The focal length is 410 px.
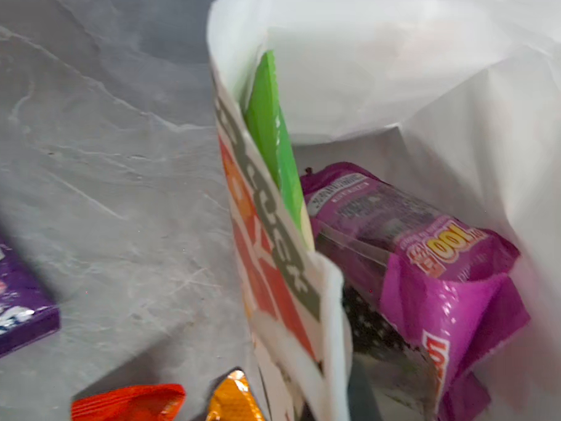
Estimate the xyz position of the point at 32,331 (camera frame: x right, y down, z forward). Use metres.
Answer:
(-0.158, 0.070, 0.311)

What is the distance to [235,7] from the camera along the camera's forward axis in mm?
113

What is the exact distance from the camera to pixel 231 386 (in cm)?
34.0

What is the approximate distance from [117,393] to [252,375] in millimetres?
92

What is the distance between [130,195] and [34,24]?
0.149 meters

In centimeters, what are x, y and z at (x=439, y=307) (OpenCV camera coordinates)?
(6.5, 3.6, 16.6)

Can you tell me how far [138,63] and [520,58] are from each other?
301mm

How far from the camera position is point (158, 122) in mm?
353

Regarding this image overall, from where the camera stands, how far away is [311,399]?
0.076 meters

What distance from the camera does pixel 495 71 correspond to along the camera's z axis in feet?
0.549

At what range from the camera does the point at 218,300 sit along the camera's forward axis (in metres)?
0.348

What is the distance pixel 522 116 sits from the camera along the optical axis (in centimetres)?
16.4

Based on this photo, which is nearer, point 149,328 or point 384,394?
point 384,394

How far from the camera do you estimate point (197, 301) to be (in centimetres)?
34.6

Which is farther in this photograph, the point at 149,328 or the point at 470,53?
the point at 149,328

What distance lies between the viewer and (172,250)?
1.134 ft

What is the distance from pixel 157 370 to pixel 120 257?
0.267ft

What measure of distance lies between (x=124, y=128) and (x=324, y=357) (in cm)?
31.4

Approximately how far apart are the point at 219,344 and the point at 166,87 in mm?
198

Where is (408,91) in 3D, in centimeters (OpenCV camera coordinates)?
(6.5, -5.6, 19.6)

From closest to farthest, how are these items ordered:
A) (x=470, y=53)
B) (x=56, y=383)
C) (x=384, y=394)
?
(x=470, y=53)
(x=384, y=394)
(x=56, y=383)

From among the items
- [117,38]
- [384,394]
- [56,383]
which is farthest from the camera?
[117,38]
